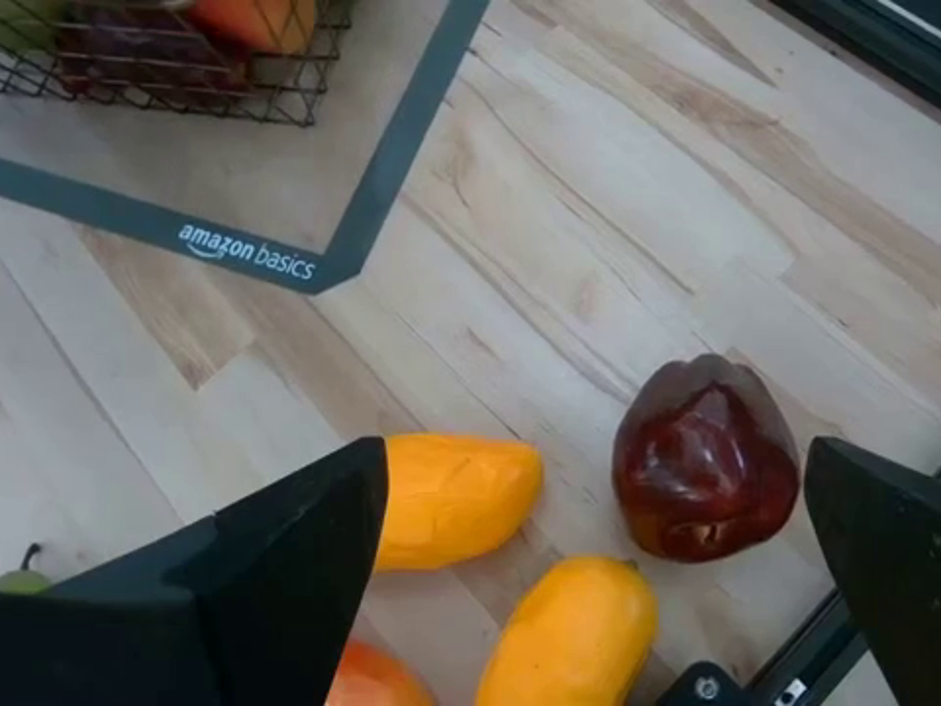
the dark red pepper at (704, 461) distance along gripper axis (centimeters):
11.2
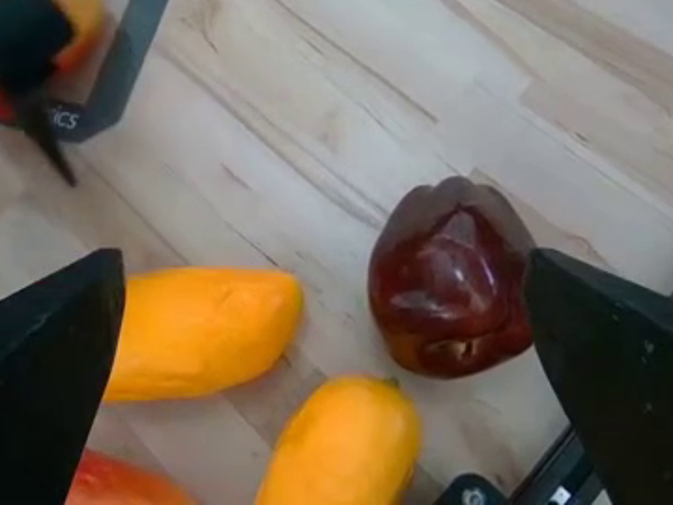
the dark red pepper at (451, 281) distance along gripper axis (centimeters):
11.1
